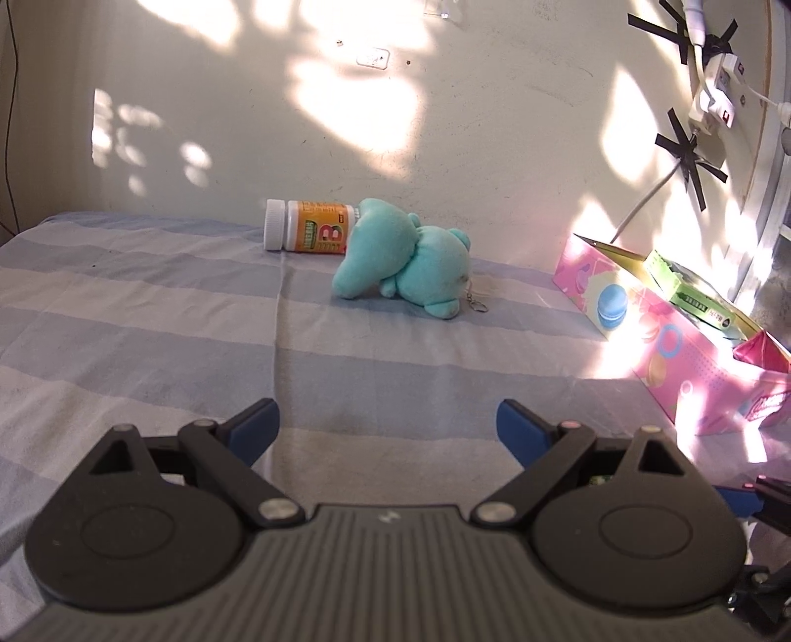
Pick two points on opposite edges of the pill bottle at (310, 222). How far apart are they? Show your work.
Real size ~ 5.1 cm
Opposite edges: (309, 252), (312, 201)
Size in the image = sqrt((312 - 309)**2 + (252 - 201)**2) = 51 px
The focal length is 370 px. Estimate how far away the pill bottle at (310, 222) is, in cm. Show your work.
Distance = focal length * real size / size in the image = 370 * 5.1 / 51 = 37.0 cm
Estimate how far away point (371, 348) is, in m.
0.24
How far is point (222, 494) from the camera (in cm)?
6.6
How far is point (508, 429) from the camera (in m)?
0.12
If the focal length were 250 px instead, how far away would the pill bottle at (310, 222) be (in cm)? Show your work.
Distance = focal length * real size / size in the image = 250 * 5.1 / 51 = 25.0 cm
